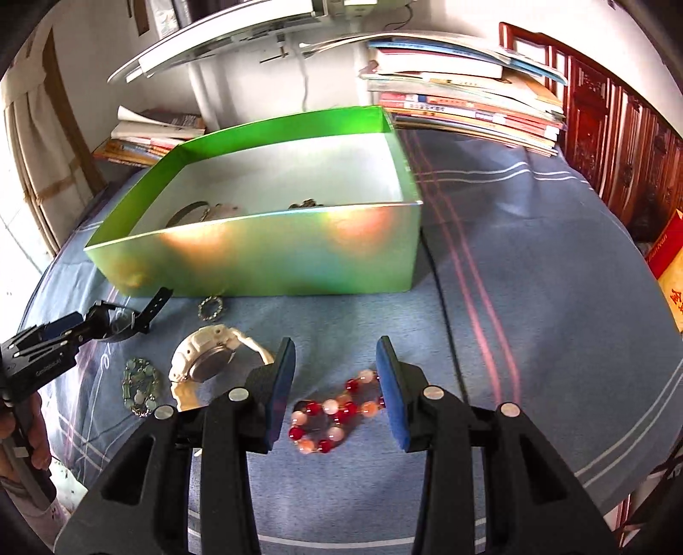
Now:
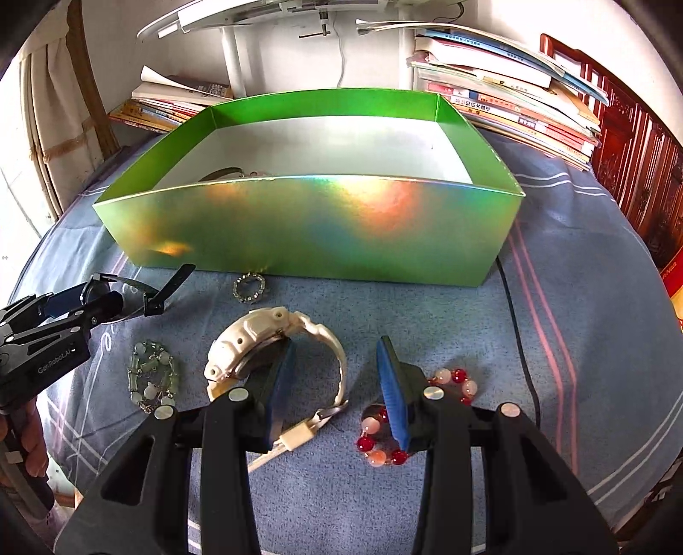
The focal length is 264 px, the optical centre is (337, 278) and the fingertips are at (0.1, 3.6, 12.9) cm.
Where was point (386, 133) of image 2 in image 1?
[337, 151]
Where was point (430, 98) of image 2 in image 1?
[374, 112]
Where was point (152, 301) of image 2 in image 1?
[137, 323]
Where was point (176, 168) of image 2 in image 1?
[153, 205]
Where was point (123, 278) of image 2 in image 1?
[115, 307]
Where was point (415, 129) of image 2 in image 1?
[363, 144]
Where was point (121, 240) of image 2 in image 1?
[110, 277]
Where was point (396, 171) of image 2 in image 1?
[343, 188]
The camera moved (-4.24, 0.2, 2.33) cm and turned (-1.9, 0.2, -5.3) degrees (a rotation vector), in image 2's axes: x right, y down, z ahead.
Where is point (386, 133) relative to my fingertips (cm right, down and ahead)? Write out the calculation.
Same point in image 1: (337, 151)
Lens distortion: too large to triangulate
Estimated depth ≈ 26.2 cm
Right of the camera ≈ 5.6 cm
Down from the camera ≈ -16.4 cm
Offset = (right, down, depth) − fingertips = (5.6, -16.4, 26.2) − (0.1, 3.6, 12.9) = (5.5, -20.0, 13.3) cm
Between the fingers? no
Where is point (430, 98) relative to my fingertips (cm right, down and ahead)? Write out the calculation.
Same point in image 1: (374, 112)
Lens distortion: too large to triangulate
Estimated depth ≈ 22.1 cm
Right of the camera ≈ 10.0 cm
Down from the camera ≈ -19.2 cm
Offset = (right, down, depth) − fingertips = (10.0, -19.2, 22.1) − (0.1, 3.6, 12.9) = (9.9, -22.8, 9.2) cm
Between the fingers? no
